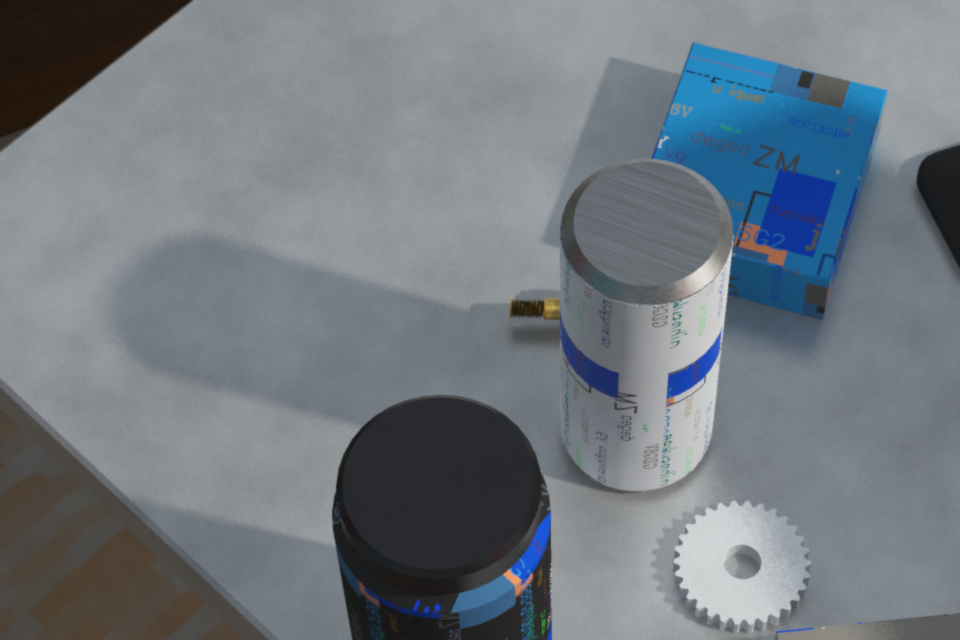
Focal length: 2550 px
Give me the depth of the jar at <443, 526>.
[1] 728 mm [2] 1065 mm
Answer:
1
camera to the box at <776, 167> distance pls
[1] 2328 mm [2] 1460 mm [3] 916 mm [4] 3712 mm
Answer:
3
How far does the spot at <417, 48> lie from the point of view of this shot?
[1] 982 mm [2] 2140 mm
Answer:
1
